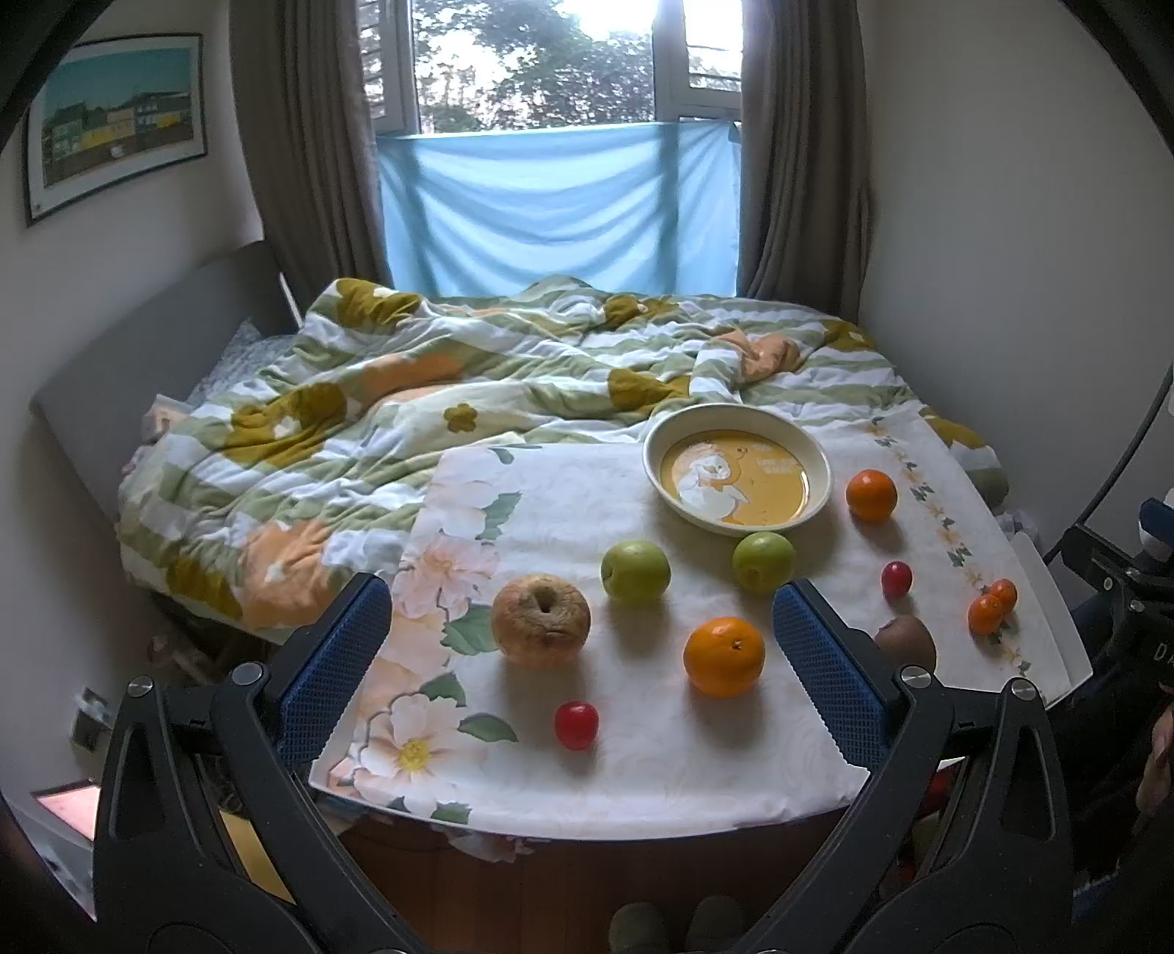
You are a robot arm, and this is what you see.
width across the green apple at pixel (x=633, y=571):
5 cm
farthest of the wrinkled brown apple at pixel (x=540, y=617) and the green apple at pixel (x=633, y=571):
the green apple
